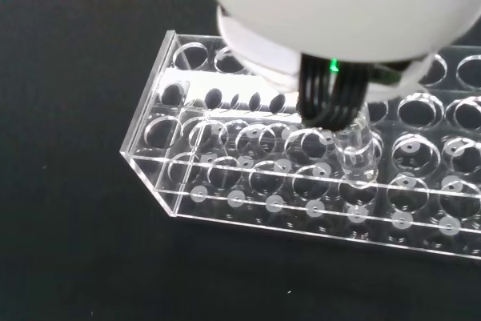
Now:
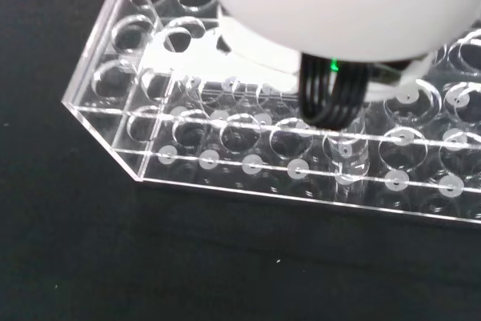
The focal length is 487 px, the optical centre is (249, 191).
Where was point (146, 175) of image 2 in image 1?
[179, 212]
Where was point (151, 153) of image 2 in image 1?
[184, 192]
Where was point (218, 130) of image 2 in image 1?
[246, 175]
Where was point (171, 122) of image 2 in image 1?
[205, 167]
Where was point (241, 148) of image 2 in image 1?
[266, 190]
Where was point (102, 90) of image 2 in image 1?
[151, 141]
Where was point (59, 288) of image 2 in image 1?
[102, 311]
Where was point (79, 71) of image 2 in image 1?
[133, 126]
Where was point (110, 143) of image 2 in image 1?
[154, 184]
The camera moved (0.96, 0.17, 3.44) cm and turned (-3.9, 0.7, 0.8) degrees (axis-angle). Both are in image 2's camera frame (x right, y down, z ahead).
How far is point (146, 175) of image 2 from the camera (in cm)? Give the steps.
Match in image 1: (179, 212)
Lens distortion: small
With the camera's turn undone = (179, 212) rotated by (3.9, -0.7, -0.8) degrees = (173, 180)
Parallax in x = 173 - 146 = 27 px
Pixels from centre = 173 - 249 = -76 px
Depth = (focal length * move right - pixels from centre * move ahead) / parallax = (487 * 0.96 - (-76) * 3.44) / 27 = (467.52 - (-261.44)) / 27 = 728.96 / 27 = 27.0 cm
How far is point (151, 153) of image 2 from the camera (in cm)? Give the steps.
Match in image 1: (184, 192)
Lens distortion: small
With the camera's turn undone = (184, 192) rotated by (3.9, -0.7, -0.8) degrees = (178, 160)
Parallax in x = 178 - 151 = 27 px
Pixels from centre = 178 - 249 = -71 px
Depth = (focal length * move right - pixels from centre * move ahead) / parallax = (487 * 0.96 - (-71) * 3.44) / 27 = (467.52 - (-244.24)) / 27 = 711.76 / 27 = 26.4 cm
